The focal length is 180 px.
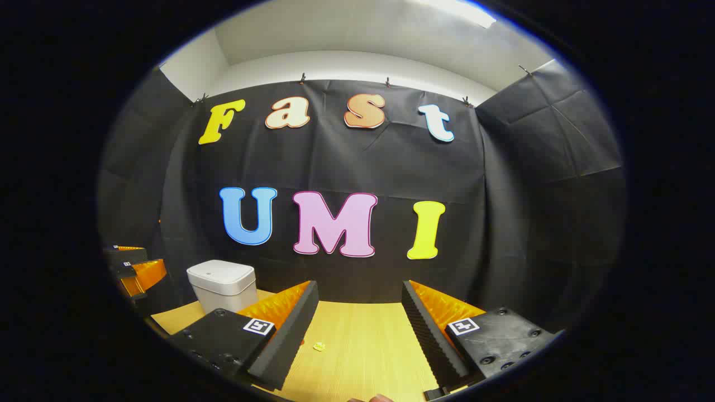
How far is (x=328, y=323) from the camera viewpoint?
2.056 ft

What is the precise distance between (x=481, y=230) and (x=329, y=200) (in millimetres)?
804

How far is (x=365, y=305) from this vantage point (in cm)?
81.9

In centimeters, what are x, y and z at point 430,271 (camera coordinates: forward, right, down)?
(79.5, 36.1, 37.4)

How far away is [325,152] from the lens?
0.74 m

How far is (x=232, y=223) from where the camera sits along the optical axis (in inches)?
28.74

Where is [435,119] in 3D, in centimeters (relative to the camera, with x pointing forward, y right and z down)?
(79.8, 41.5, -53.1)

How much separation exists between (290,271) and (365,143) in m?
0.78

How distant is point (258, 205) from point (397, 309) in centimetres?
91.5

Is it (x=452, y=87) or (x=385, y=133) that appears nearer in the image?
(x=385, y=133)

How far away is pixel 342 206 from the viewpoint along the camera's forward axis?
0.75 m

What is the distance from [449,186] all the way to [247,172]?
97.4 cm

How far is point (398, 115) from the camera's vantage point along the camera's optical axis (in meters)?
0.78

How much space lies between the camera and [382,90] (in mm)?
793

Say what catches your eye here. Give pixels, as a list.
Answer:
- small pale scrap (319, 345)
- bench (363, 345)

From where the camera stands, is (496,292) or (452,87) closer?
(496,292)

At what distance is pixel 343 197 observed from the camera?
29.58 inches
